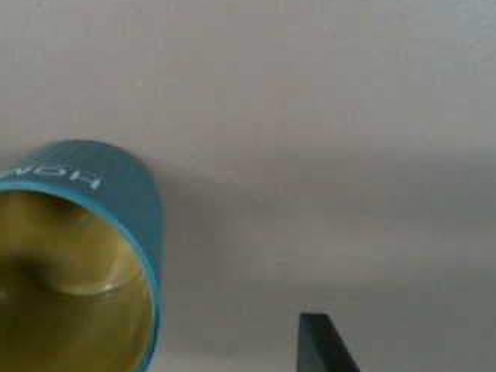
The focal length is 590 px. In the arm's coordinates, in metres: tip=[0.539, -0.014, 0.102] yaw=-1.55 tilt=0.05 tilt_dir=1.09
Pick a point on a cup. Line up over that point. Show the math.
Cup: pixel (40, 257)
Spot straight below the gripper: (154, 222)
Gap right in the image ≈ -0.054 m
Gap up in the image ≈ -0.017 m
Image right, in the arm's axes = (cos(yaw), sin(yaw)) = (cos(-1.55), sin(-1.55)) = (0.021, -1.000)
Image up, in the arm's axes = (-sin(yaw), cos(yaw)) = (1.000, 0.021)
Move = gap right × image right + gap up × image up = -0.054 × (0.021, -1.000) + (-0.017) × (1.000, 0.021) = (-0.018, 0.054) m
Target = tip + move = (0.539, -0.014) + (-0.018, 0.054) = (0.521, 0.040) m
Distance to move = √((-0.018)² + 0.054²) = 0.057 m
Lined up already (within 0.02 m)? 0.057 ≥ 0.02, so no
